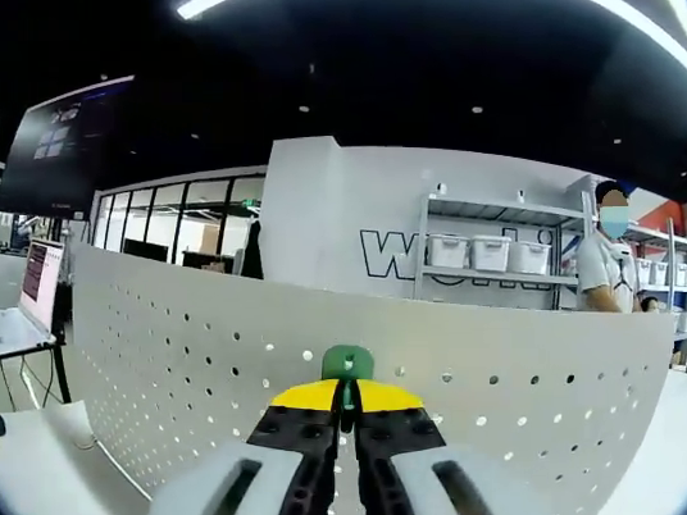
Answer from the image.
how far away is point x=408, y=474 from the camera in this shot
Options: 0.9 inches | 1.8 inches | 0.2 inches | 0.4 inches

1.8 inches

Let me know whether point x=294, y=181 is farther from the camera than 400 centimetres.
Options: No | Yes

No

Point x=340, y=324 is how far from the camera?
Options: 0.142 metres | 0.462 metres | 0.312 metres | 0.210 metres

0.142 metres

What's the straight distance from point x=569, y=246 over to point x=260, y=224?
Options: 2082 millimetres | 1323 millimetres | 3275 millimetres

3275 millimetres

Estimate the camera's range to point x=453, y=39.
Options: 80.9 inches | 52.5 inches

52.5 inches

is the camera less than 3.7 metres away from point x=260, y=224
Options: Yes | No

Yes

